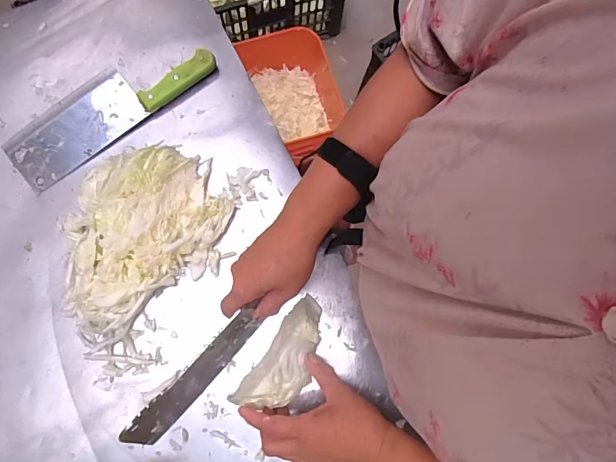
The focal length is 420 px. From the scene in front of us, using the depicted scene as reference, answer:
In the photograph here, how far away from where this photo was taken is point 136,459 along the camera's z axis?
477 mm

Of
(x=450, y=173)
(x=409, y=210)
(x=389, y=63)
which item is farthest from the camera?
(x=389, y=63)

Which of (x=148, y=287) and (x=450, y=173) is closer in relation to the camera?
(x=450, y=173)

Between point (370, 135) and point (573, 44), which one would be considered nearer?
point (573, 44)

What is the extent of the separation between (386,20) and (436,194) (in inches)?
54.26

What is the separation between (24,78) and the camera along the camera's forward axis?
0.533 m

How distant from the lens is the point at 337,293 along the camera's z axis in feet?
1.695

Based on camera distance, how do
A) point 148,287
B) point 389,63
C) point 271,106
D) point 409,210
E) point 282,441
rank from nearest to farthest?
point 409,210 < point 389,63 < point 282,441 < point 148,287 < point 271,106

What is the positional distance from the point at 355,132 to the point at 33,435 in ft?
1.616

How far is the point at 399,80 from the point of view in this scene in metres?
0.359

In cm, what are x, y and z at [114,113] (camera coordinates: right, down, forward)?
(-25.4, -15.4, 53.0)

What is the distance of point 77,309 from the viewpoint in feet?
1.555

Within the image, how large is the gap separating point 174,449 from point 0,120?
46.9 cm

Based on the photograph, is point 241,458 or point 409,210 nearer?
point 409,210

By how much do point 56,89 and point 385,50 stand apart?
87.0 cm

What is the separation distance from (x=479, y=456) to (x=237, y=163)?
0.410 m

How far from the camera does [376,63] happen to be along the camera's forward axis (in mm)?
1184

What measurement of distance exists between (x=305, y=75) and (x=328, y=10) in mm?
279

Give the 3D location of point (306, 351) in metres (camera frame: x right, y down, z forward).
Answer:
(-0.002, 0.135, 0.466)

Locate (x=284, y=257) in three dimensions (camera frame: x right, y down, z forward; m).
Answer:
(-0.023, 0.025, 0.387)

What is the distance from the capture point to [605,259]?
0.553 ft

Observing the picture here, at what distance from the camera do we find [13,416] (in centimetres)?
46.4

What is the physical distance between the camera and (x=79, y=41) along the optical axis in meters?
0.550
